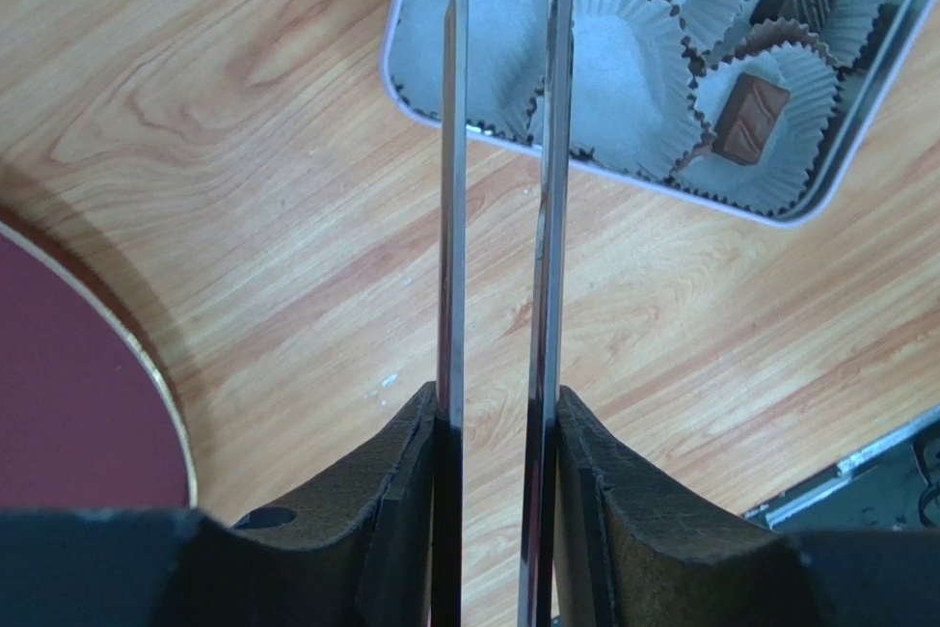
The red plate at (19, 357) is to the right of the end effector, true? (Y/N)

N.

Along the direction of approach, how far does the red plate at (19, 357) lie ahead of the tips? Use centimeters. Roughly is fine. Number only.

8

